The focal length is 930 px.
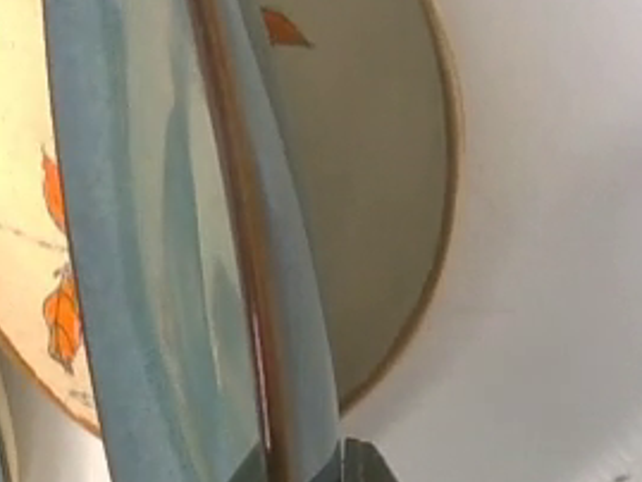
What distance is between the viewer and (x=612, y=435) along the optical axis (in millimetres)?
220

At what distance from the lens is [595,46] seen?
8.09 inches

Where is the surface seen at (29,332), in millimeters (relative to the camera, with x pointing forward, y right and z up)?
(310, -98, -31)

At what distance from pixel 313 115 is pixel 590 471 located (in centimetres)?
11.3

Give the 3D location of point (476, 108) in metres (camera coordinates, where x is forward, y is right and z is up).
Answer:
(0.223, 0.036, 0.030)

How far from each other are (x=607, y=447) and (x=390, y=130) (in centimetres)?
9.3

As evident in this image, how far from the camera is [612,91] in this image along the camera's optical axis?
205 mm

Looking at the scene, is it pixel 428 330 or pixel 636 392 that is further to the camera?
pixel 428 330

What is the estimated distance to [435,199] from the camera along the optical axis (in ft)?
0.72

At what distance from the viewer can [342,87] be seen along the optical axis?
23.3cm

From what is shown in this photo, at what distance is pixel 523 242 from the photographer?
0.732ft

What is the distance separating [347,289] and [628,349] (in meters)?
0.07

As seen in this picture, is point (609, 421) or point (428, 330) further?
point (428, 330)

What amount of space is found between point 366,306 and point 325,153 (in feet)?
0.13

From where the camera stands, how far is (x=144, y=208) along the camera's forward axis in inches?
7.06

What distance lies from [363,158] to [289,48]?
3.4 cm

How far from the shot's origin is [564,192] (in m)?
0.21

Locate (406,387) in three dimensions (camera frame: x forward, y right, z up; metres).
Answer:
(0.251, 0.023, -0.040)

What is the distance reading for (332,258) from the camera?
0.791 ft

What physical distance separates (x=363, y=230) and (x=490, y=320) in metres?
0.04
